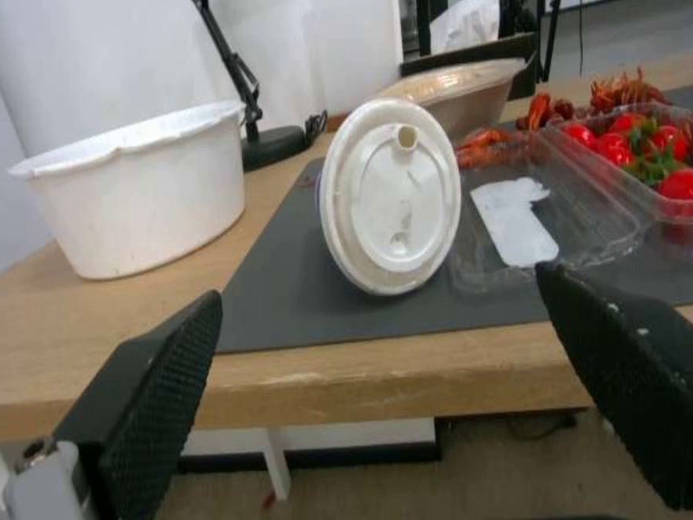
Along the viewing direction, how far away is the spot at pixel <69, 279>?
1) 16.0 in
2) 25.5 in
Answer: 1)
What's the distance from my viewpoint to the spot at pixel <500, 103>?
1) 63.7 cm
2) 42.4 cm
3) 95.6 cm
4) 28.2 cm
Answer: 2)
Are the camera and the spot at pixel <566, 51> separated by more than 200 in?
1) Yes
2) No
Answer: 2)
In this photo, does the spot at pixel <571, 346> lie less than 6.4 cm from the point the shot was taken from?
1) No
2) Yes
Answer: 1)
